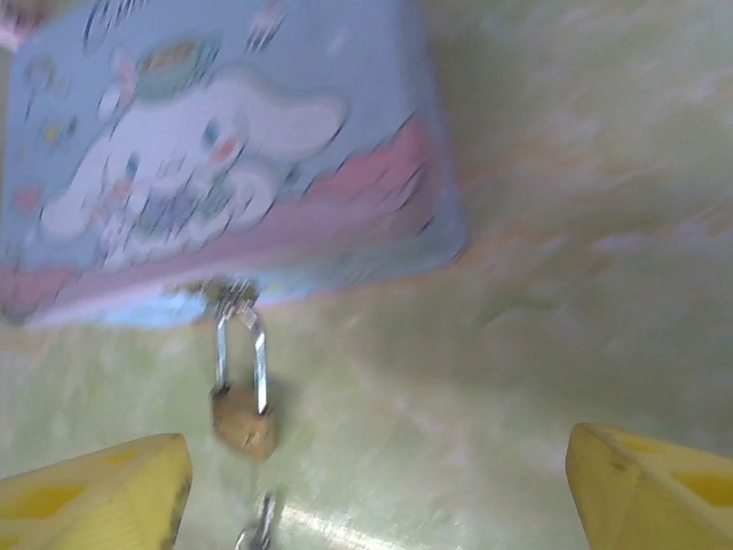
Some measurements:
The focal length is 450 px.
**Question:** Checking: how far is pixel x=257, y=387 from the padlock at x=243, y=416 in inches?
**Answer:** Roughly 0.6 in in a straight line.

